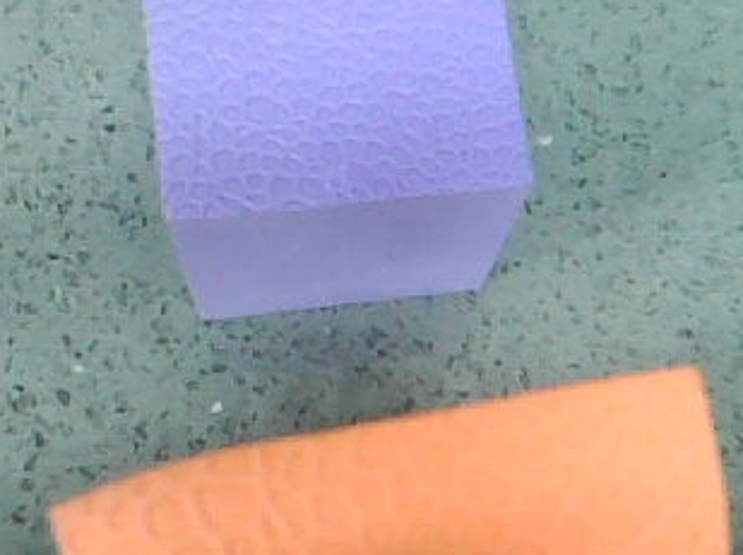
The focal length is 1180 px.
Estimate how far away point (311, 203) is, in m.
0.189
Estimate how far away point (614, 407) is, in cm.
10.8
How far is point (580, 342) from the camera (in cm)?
24.9
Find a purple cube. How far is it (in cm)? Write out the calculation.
Position in the image: (333, 80)
Edges: (155, 105), (512, 70)
Size in the image = √((512 - 155)² + (105 - 70)²) = 359 px
Physical size ≈ 5.9 cm
Depth = focal length × physical size / size in the image = 1180 × 5.9 / 359 = 19.4 cm
